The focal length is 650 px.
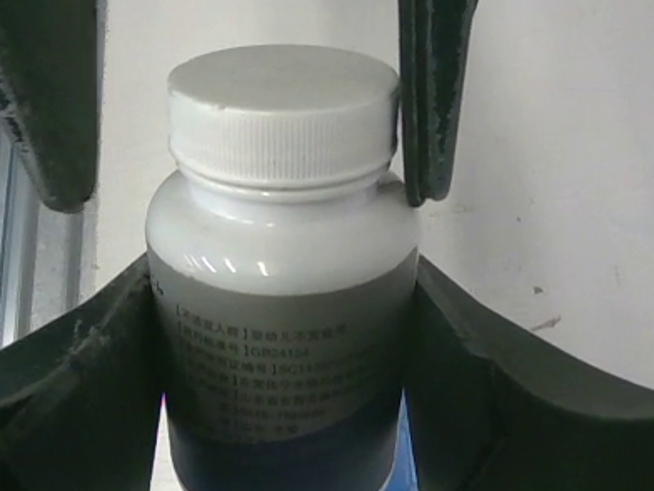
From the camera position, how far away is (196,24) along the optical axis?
15.04 inches

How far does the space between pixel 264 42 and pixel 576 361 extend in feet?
1.04

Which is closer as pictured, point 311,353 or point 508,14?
point 311,353

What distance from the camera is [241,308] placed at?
0.338 feet

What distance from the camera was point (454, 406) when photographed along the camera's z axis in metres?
0.10

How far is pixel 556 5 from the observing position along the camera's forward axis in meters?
0.34

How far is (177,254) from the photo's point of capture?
0.11 meters

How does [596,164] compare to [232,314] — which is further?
[596,164]

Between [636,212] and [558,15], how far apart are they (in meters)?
0.11

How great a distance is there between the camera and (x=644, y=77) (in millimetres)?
328

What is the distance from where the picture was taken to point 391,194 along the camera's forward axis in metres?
0.11

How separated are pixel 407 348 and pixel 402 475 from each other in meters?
0.18

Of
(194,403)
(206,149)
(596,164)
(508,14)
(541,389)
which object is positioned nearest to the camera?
(541,389)

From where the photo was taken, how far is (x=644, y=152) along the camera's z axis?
32.0cm

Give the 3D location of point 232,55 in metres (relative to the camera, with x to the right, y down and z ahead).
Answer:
(-0.017, -0.034, 0.115)

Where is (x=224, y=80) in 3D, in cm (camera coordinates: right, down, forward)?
(-1.7, -2.7, 10.3)

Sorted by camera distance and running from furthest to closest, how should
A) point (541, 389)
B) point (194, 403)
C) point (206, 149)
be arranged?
point (194, 403) → point (206, 149) → point (541, 389)

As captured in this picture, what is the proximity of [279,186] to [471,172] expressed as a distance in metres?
0.25

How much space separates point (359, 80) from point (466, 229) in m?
0.23

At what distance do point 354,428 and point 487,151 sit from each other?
24.1 centimetres

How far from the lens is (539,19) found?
345mm

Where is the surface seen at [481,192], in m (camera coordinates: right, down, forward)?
(0.077, -0.027, 0.330)
